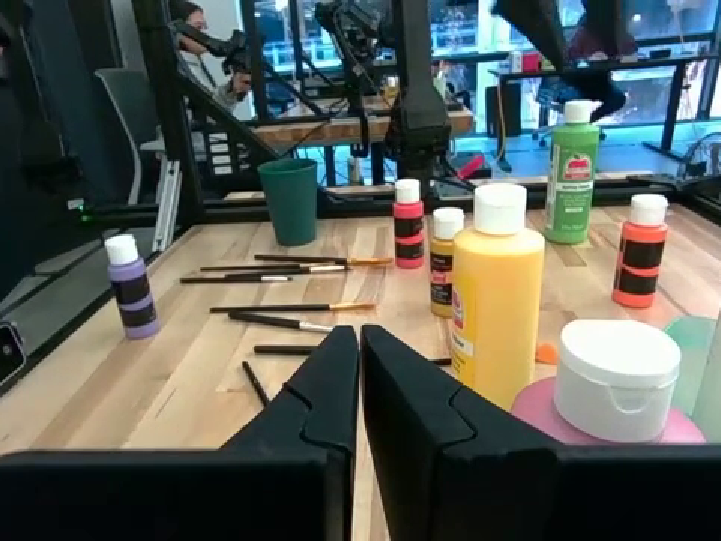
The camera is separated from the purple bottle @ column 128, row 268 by 45.7 cm.
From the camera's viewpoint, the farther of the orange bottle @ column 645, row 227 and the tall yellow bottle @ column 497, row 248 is the orange bottle.
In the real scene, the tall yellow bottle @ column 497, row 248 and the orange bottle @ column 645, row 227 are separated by 24.8 cm, point to point.
